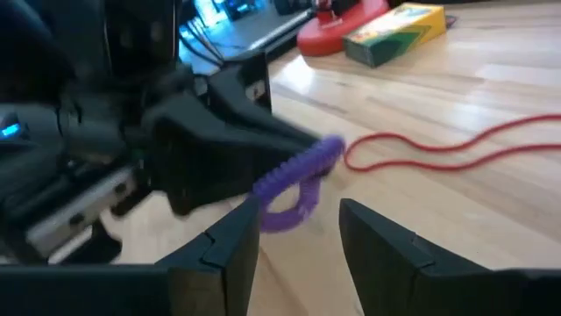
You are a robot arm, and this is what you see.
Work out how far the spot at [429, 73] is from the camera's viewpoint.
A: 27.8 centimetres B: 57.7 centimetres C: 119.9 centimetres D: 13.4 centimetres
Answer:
A
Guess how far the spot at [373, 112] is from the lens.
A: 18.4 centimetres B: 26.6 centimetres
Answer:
B
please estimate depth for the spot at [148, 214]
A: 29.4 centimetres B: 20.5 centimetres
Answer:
A
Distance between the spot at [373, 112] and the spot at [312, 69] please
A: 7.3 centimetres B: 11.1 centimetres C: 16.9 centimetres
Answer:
C
